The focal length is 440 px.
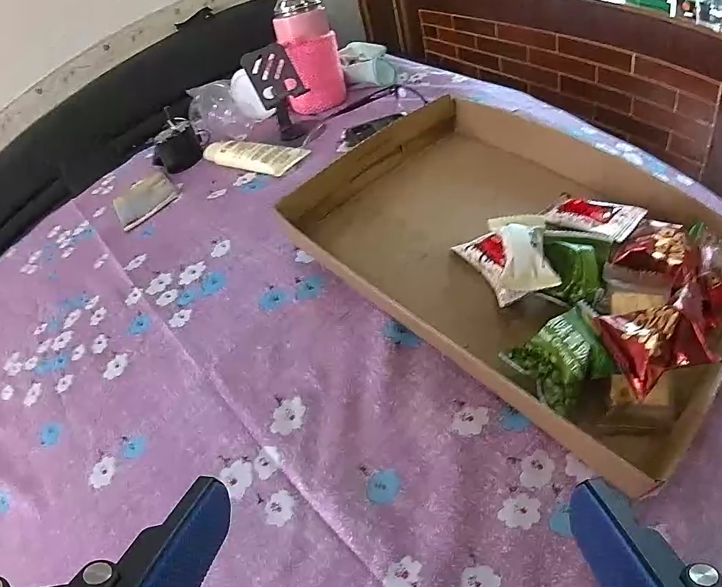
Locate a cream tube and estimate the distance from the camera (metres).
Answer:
[258, 156], 0.472 metres

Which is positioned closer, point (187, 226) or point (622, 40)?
point (187, 226)

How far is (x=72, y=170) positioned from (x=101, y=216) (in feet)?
3.14

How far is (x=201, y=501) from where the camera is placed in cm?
9.2

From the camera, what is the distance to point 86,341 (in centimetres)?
35.0

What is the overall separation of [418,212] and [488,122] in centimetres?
12.2

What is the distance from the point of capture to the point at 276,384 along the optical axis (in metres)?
0.27

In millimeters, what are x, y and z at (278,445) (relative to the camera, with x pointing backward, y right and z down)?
(-238, -49, 87)

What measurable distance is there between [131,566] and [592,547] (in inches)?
4.19

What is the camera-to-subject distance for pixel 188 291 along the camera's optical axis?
35.9cm

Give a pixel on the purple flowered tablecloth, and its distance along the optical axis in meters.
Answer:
(265, 407), 0.260 meters

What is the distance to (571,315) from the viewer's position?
0.20m

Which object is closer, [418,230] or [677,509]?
[677,509]

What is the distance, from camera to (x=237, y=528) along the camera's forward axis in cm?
20.8

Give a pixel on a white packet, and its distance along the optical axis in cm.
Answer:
(524,258), 22.8 cm

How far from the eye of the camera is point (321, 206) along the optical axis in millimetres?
345

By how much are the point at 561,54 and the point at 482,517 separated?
105.9cm

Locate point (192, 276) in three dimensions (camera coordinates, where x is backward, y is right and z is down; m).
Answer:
(-0.371, -0.151, -0.019)

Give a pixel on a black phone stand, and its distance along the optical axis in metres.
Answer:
(272, 80), 0.481 metres

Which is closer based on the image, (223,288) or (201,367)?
(201,367)

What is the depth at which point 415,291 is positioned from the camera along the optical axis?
11.16 inches

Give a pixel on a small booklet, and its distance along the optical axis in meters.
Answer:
(148, 201), 0.501 meters

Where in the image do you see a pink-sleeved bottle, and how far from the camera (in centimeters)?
[307, 59], 50.0 centimeters
